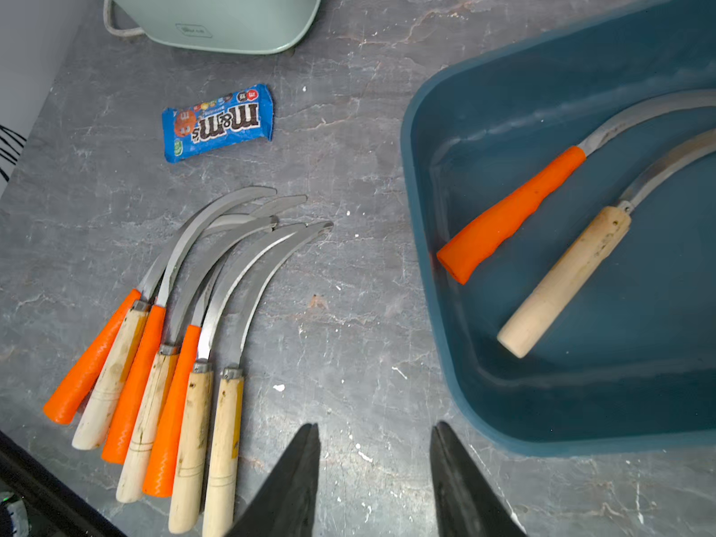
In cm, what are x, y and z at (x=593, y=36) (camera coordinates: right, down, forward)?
(16.3, -14.9, 19.7)

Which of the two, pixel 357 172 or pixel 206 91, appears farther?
pixel 206 91

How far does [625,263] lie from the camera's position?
8.78 inches

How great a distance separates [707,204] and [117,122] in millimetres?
609

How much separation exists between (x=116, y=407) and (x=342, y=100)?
37.0cm

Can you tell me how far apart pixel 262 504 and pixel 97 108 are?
1.716 feet

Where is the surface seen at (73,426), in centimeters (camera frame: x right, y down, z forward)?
(-30.9, 16.0, 34.6)

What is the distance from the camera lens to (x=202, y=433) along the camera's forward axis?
0.29 metres

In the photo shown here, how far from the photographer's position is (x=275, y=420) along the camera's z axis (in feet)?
0.95

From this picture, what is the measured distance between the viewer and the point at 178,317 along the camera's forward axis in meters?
0.32

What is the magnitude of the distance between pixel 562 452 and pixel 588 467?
90 millimetres

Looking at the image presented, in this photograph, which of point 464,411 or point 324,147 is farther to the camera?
point 324,147

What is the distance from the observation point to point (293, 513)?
0.07 meters

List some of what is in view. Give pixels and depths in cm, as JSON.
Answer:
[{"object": "dark teal storage box", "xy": [650, 348], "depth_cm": 21.2}]

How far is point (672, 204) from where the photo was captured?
0.22 metres

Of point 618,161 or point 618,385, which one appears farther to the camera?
point 618,161

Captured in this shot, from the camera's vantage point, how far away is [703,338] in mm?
204

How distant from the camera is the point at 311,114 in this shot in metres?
0.32
